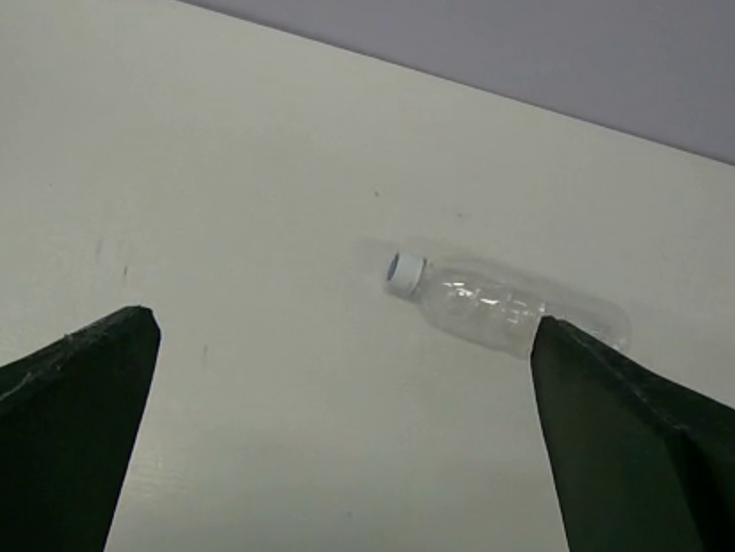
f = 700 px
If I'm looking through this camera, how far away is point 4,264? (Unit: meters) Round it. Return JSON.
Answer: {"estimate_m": 0.51}
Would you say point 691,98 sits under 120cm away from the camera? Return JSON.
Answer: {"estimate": true}
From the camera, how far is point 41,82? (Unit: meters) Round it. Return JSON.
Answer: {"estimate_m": 0.56}
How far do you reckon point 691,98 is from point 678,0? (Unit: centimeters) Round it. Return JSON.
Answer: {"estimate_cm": 14}
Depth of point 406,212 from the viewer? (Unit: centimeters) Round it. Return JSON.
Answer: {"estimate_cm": 63}
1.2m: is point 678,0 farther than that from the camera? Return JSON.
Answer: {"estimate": false}
